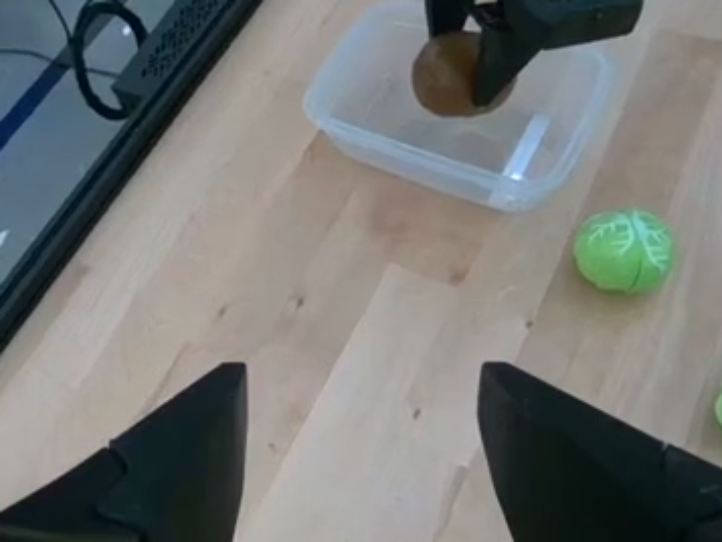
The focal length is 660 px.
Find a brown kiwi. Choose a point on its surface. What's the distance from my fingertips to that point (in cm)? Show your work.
Where the fingertips would meet: pixel (369, 397), depth ~ 11.0 cm
Brown kiwi: pixel (445, 67), depth ~ 38.4 cm
Ahead = object depth - fingertip depth = 38.4 - 11.0 = 27.4 cm
Right of the fingertips ~ 7.1 cm
Down from the fingertips ~ -14.6 cm
Total distance = sqrt(ahead**2 + right**2 + down**2) = sqrt(27.4**2 + 7.1**2 + (-14.6)**2) = 31.8 cm
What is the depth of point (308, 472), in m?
0.36
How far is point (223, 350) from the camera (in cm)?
40.7
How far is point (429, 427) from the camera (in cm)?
36.3
